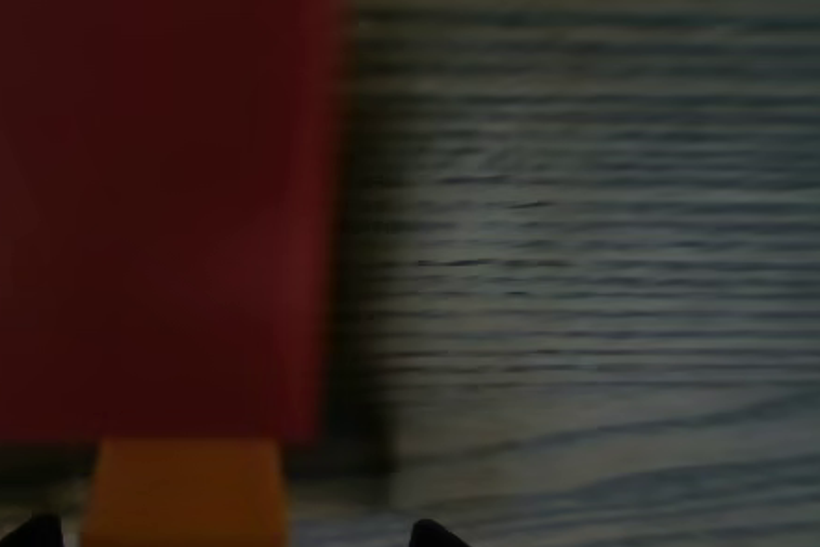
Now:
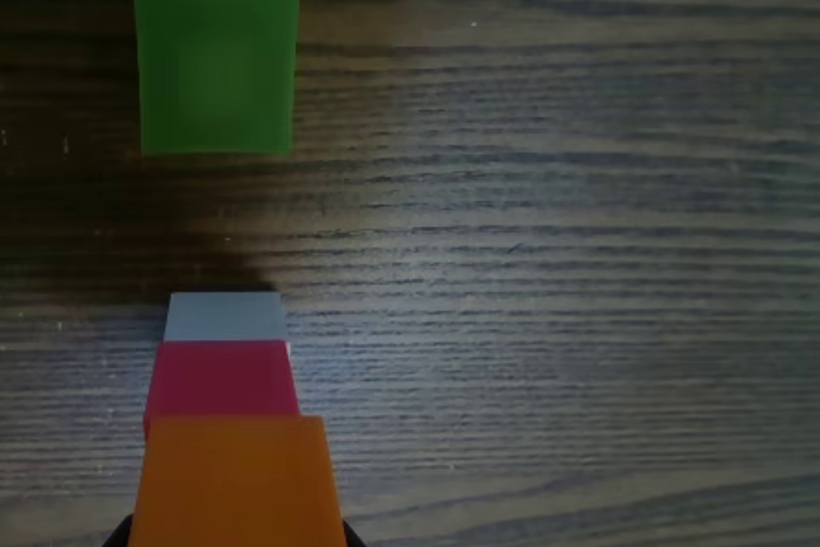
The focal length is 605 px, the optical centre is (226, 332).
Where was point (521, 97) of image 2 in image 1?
out of view
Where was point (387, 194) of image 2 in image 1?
out of view
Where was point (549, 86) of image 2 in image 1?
out of view
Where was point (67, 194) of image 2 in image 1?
out of view
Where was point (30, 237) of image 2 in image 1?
out of view
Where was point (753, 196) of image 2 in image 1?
out of view
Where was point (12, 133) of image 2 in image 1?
out of view
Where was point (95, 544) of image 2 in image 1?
on the gripper
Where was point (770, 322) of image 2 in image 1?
out of view
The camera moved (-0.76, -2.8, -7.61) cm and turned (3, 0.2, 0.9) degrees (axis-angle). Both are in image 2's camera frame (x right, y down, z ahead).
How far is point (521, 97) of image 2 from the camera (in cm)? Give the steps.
Same point in image 1: out of view, so can't triangulate
Estimated depth ≈ 12.5 cm
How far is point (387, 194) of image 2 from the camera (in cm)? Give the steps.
Same point in image 1: out of view, so can't triangulate
Estimated depth ≈ 13.3 cm
